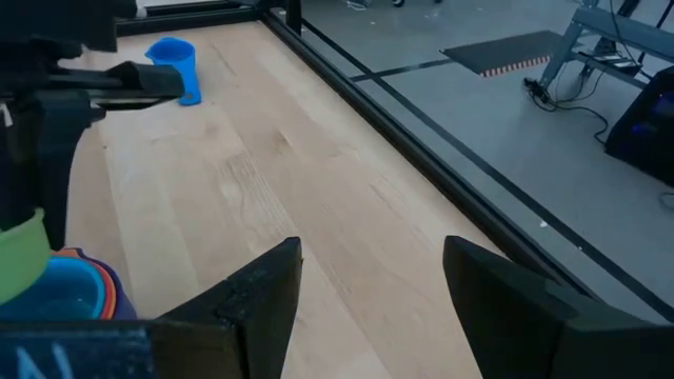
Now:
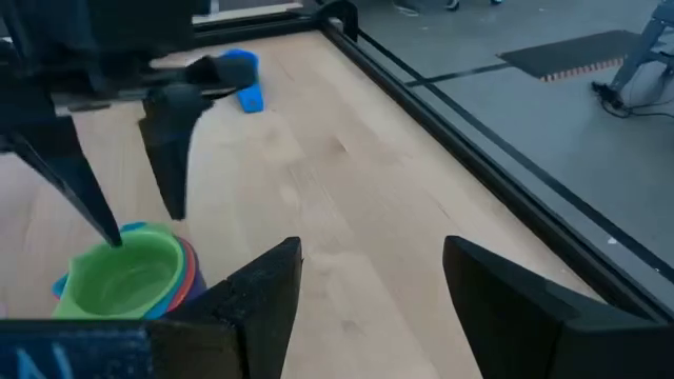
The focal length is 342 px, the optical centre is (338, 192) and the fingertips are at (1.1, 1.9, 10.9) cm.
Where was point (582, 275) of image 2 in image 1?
[515, 259]
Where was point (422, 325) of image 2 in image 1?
[369, 318]
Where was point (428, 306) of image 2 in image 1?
[374, 298]
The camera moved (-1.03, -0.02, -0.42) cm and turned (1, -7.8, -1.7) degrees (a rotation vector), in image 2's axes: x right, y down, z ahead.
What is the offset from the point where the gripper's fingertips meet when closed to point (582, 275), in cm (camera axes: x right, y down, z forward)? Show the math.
In image 1: (515, 259)
Lens distortion: small
Corrected for the turn = (515, 259) rotated by (-1, 7.8, 1.7) degrees = (577, 278)
Parallax in x = 577 - 582 = -5 px, too small to triangulate
Depth ≈ 28.5 cm
Right of the camera ≈ 20.6 cm
Down from the camera ≈ 7.0 cm
Offset = (right, down, depth) - fingertips = (20.6, 7.0, 28.5) - (1.1, 1.9, 10.9) = (19.5, 5.1, 17.6) cm
Between the fingers? no
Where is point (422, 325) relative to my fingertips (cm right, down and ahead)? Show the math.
In image 1: (369, 318)
Lens distortion: small
Corrected for the turn = (369, 318) rotated by (-1, 7.8, 1.7) degrees = (413, 329)
Parallax in x = 413 - 422 = -9 px, too small to triangulate
Depth ≈ 26.1 cm
Right of the camera ≈ 6.5 cm
Down from the camera ≈ 10.3 cm
Offset = (right, down, depth) - fingertips = (6.5, 10.3, 26.1) - (1.1, 1.9, 10.9) = (5.4, 8.4, 15.2) cm
Between the fingers? no
